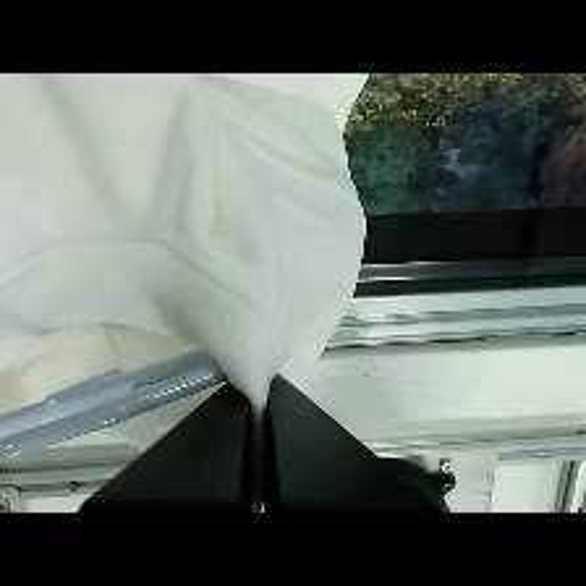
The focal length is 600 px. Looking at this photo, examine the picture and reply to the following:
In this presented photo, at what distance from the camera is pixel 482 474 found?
0.48 metres

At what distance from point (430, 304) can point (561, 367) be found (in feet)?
0.41

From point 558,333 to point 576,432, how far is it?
0.305 feet

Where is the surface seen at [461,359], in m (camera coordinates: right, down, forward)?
(0.162, 0.029, 0.466)

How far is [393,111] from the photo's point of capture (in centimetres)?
39.3

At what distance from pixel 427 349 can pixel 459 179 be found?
0.13 metres

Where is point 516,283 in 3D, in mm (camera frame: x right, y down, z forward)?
(197, -29, 447)

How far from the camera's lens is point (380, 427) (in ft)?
1.58

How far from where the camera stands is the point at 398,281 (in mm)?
441

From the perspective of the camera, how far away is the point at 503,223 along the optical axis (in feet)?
1.41

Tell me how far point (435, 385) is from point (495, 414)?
0.195 feet

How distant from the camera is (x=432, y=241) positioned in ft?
1.41

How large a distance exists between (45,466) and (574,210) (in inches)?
17.31

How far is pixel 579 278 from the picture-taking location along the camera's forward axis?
1.471 feet

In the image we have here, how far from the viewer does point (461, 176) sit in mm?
414

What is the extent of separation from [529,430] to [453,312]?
128 mm

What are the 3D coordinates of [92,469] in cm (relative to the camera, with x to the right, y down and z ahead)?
(-12.7, 11.6, 47.5)

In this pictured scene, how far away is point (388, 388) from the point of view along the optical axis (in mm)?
470
